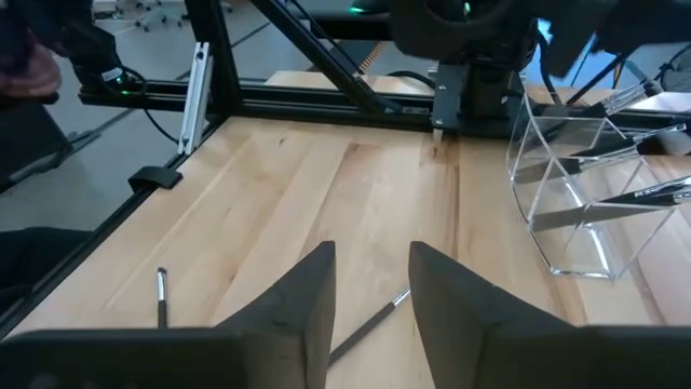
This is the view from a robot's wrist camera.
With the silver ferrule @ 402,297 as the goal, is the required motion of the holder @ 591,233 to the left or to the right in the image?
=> left
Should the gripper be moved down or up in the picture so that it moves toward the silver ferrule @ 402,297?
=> down
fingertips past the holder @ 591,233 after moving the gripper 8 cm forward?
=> no
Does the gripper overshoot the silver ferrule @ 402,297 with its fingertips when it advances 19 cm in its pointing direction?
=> yes
